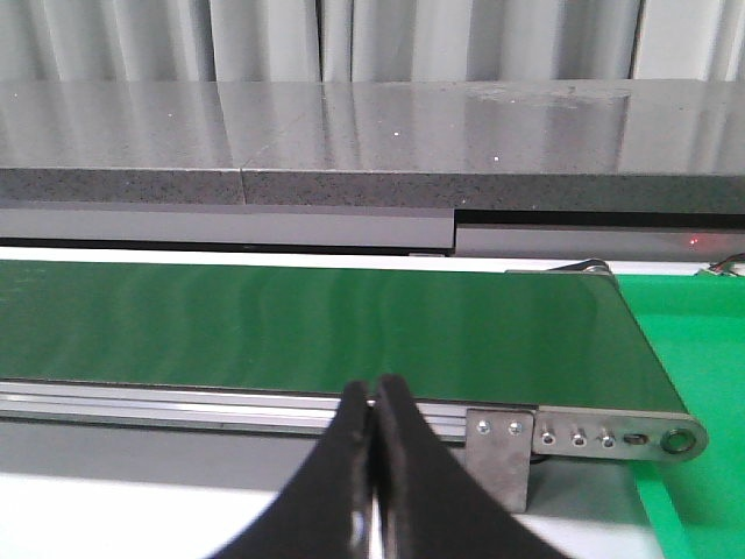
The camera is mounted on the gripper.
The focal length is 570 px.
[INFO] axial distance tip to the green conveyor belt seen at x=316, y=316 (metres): 0.24
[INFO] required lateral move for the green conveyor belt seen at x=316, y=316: left
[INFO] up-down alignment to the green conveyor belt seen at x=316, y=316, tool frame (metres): down: 0.09
